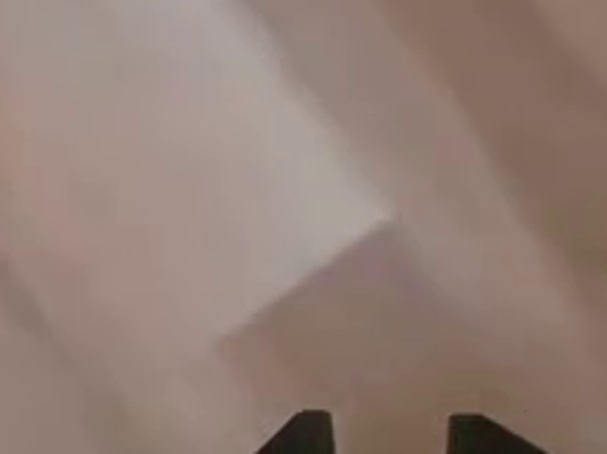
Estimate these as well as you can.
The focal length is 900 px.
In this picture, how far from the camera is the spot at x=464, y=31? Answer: 0.139 m.
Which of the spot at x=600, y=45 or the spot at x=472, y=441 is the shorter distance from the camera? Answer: The spot at x=472, y=441.
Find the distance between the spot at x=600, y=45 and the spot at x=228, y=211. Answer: 0.061 m.
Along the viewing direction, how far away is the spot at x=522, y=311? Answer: 0.129 m.
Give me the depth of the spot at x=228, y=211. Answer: 0.143 m.
